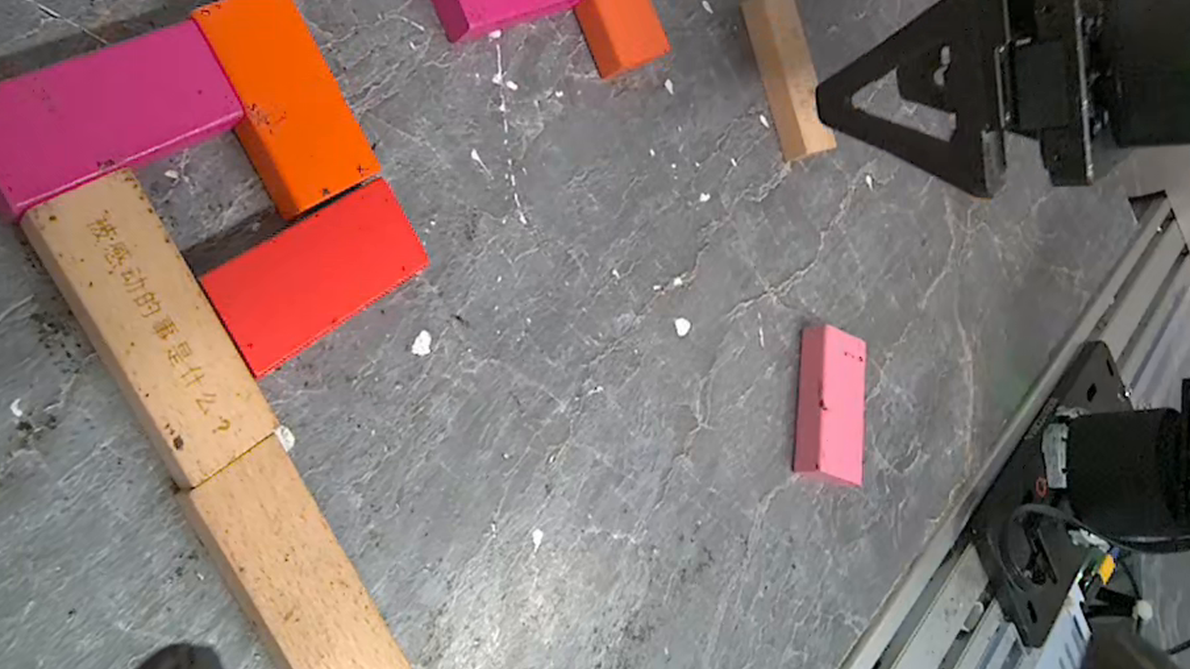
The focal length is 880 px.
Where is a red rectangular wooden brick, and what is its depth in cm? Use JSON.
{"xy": [342, 253], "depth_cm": 25.1}
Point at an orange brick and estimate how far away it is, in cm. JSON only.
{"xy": [299, 127], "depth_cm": 25.1}
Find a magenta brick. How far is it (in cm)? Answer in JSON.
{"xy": [141, 99], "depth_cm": 22.6}
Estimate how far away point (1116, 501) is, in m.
0.457
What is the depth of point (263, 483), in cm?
22.5
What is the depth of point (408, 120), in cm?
29.1
